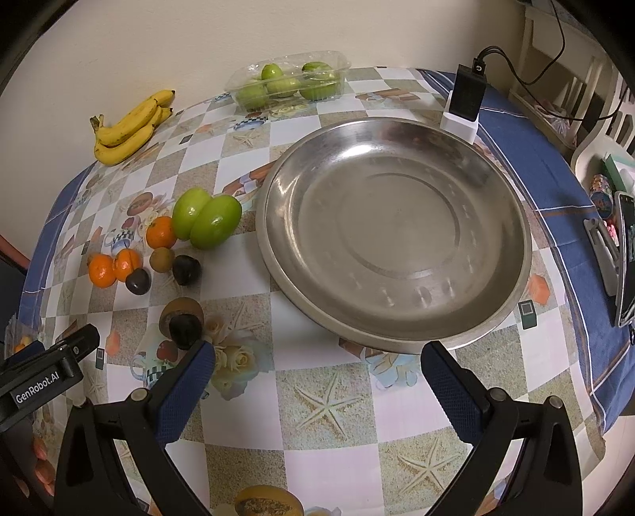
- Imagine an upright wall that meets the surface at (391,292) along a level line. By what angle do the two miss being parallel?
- 89°
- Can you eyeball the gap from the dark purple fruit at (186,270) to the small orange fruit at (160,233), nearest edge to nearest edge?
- 3.2 centimetres
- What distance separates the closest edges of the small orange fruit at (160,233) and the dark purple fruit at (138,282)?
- 2.3 centimetres
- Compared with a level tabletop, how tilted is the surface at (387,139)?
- 53°
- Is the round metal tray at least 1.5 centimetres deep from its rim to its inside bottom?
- Yes
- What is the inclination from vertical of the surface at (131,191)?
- 90°
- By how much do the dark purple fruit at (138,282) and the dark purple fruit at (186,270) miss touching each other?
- 4.1 centimetres
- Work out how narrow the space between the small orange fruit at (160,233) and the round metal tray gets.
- 10.2 centimetres
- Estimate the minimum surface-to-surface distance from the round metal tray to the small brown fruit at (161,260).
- 9.9 centimetres
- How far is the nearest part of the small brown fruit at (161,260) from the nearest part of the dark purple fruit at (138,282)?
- 1.1 centimetres
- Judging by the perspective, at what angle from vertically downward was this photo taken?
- 28°
